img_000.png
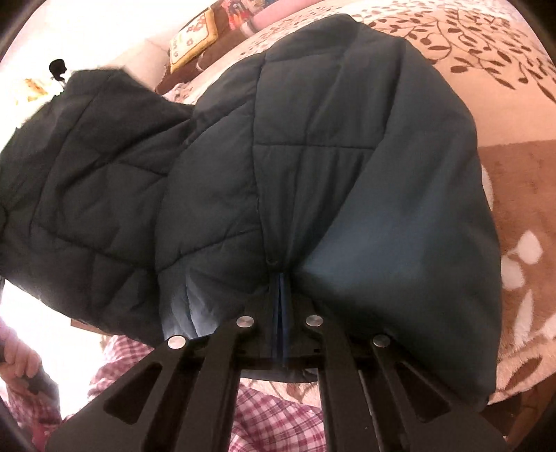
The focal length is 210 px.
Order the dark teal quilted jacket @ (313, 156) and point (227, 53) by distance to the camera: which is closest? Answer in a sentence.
It's the dark teal quilted jacket @ (313, 156).
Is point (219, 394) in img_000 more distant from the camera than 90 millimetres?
No
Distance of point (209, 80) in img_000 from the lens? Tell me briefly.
554 millimetres.
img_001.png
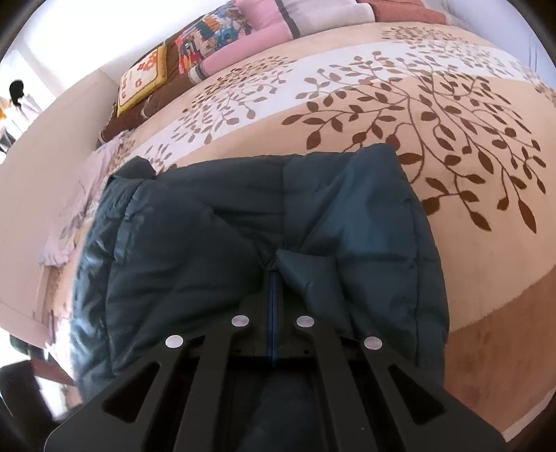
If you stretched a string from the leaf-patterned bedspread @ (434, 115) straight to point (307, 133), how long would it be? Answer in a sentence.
The distance is about 176 millimetres.
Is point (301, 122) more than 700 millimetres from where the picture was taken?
No
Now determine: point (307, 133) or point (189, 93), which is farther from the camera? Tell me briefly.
Point (189, 93), by depth.
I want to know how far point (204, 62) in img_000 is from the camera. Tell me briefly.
Around 769 millimetres.
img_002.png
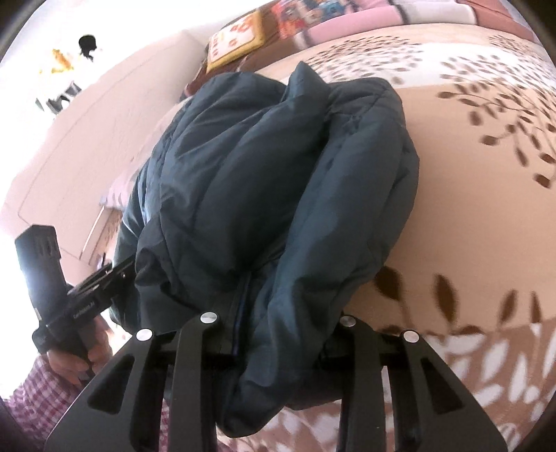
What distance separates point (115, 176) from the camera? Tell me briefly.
Estimated at 788 millimetres.
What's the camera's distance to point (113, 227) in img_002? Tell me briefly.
Looks like 615 millimetres.
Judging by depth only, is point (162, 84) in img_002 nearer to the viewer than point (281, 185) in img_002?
No
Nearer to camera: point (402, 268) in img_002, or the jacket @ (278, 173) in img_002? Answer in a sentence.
That's the jacket @ (278, 173) in img_002.
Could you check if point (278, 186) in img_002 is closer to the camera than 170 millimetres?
Yes
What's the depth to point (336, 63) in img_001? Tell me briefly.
Maybe 340 millimetres.
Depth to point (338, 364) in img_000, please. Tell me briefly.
59 millimetres, roughly.
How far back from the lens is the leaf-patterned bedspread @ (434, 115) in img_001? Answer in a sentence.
It's 190 millimetres away.
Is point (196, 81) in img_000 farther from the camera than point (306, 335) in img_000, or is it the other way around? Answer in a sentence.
The more distant is point (196, 81) in img_000.
